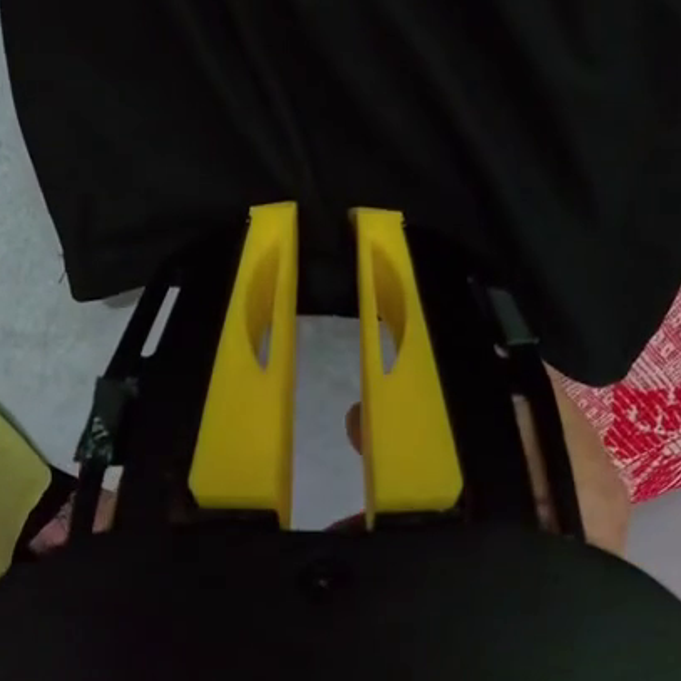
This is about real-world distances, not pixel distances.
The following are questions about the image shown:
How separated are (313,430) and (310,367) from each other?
0.09m

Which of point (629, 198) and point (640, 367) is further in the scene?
point (640, 367)

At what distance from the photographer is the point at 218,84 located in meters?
0.20

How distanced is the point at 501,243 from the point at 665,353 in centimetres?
20.4

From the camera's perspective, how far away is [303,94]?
8.27 inches

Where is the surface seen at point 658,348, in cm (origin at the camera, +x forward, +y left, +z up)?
(33.1, -25.3, -1.9)

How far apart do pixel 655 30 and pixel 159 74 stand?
10.32 inches

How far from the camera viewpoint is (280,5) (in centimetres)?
17.9

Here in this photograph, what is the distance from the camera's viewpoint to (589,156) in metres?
0.22

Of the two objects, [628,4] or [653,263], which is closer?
[628,4]

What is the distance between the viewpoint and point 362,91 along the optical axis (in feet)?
0.67

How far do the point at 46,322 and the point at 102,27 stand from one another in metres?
0.25

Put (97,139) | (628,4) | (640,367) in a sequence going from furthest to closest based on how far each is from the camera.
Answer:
1. (640,367)
2. (97,139)
3. (628,4)

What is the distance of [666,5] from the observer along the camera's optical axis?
6.30 inches

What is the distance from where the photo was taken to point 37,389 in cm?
41.6

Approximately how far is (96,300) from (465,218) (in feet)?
0.82

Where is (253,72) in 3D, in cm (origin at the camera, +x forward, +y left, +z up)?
(20.2, 4.4, 13.0)

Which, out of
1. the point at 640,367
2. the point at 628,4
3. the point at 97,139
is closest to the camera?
the point at 628,4

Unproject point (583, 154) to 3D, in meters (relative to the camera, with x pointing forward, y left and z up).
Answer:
(0.217, -0.132, 0.093)

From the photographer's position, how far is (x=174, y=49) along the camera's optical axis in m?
0.20

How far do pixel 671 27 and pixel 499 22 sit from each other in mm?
97

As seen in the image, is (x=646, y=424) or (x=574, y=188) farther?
(x=646, y=424)

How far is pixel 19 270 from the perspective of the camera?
0.30 meters
